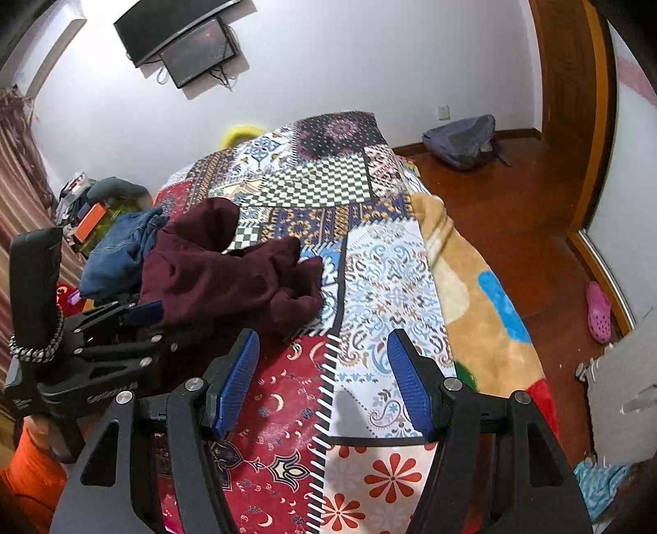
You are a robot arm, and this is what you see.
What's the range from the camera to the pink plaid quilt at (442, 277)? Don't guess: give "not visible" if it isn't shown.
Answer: not visible
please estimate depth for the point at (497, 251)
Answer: approx. 833 mm
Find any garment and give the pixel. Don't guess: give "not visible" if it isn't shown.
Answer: (230, 275)
